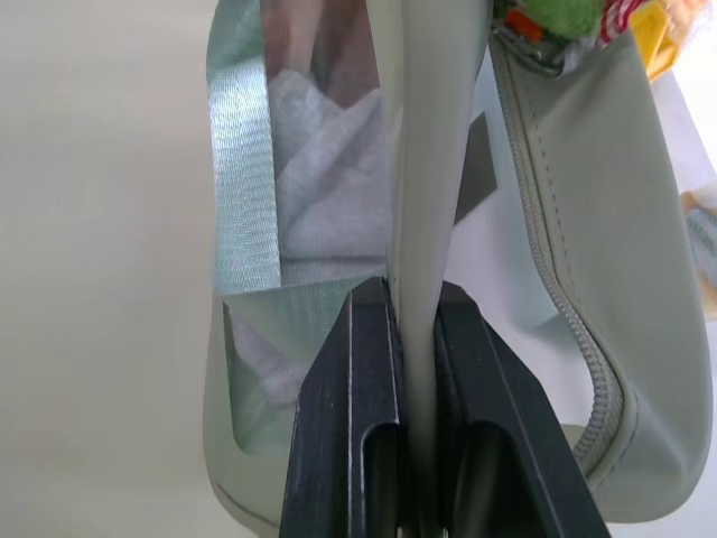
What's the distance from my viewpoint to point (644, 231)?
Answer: Approx. 10.4 cm
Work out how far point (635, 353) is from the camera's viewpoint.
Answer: Approx. 9.5 cm
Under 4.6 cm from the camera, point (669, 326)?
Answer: No
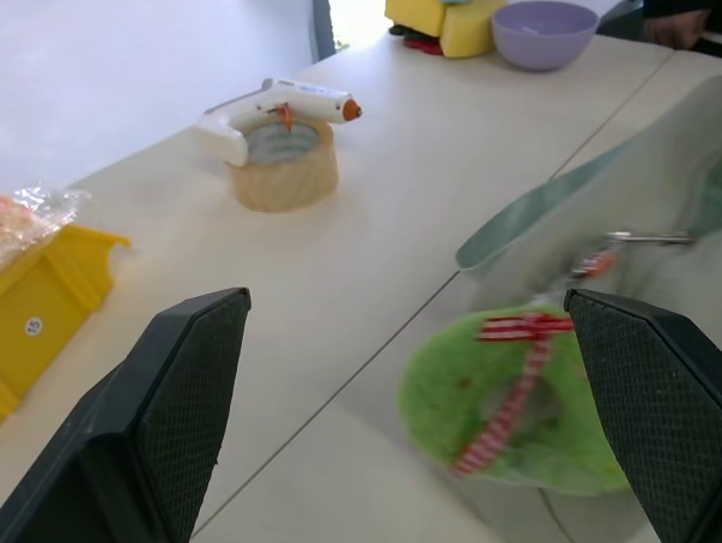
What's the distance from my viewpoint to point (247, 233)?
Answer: Approx. 43.2 cm
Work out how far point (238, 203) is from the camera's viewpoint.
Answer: Approx. 46.4 cm
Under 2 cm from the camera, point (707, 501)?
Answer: No
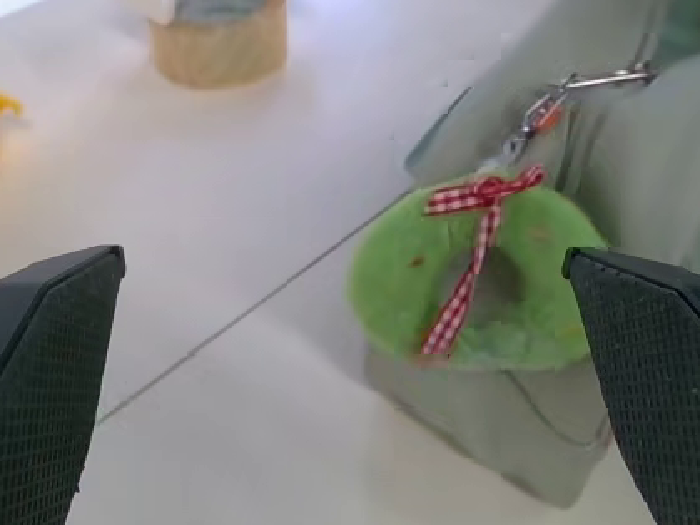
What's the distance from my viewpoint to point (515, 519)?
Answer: Approx. 27.3 cm
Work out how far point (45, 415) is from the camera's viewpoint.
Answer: Approx. 7.0 cm
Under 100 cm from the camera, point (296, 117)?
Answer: Yes
